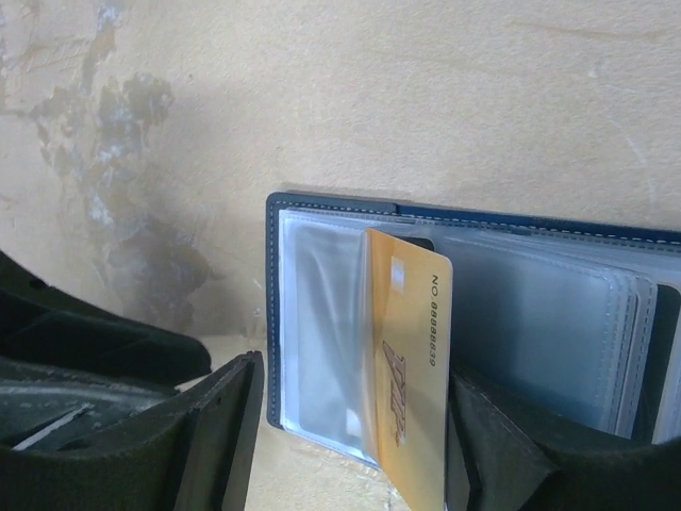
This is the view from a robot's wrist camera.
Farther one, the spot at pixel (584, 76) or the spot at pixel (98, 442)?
spot at pixel (584, 76)
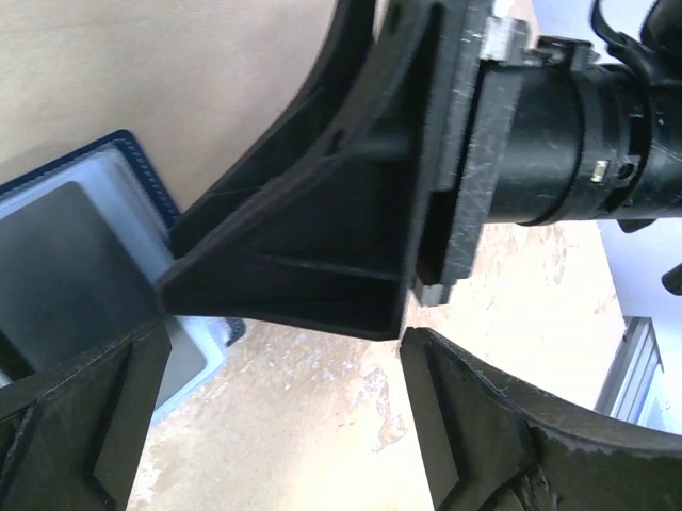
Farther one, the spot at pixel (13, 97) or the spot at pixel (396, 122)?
spot at pixel (13, 97)
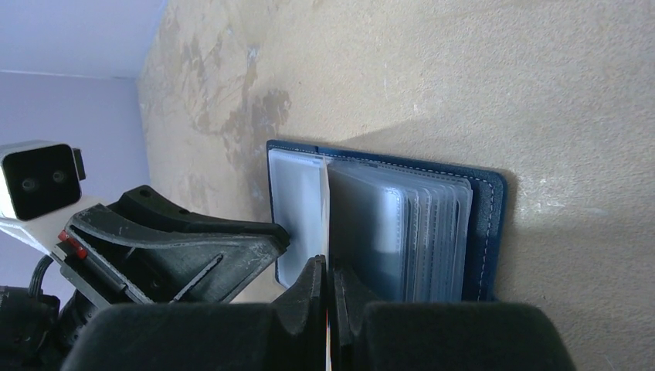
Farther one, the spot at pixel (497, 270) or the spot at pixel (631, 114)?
spot at pixel (497, 270)
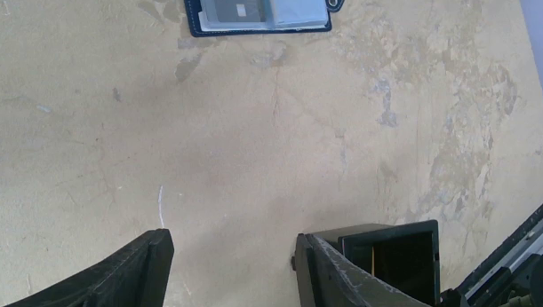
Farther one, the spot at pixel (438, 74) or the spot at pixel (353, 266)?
spot at pixel (438, 74)
